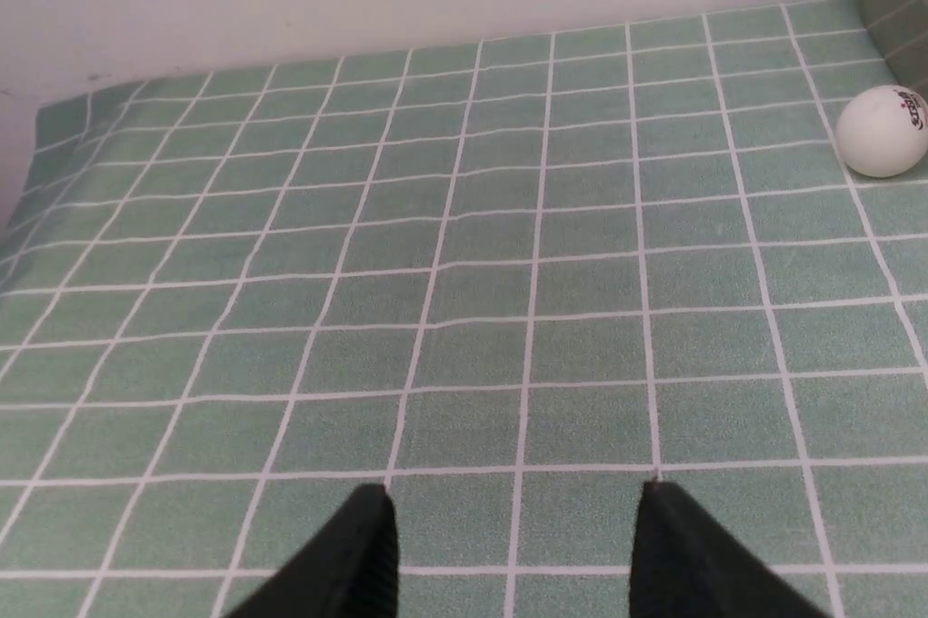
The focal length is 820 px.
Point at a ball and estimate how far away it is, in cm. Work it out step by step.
Pixel: (883, 130)
Opposite edges: (870, 89), (898, 174)
Size in the image = √((898 - 870)² + (174 - 89)²) = 89 px
Physical size ≈ 3.9 cm
Depth = focal length · physical size / size in the image = 820 · 3.9 / 89 = 35.9 cm
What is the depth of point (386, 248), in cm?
39.0
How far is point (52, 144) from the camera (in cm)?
51.6
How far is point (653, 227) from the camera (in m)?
0.373
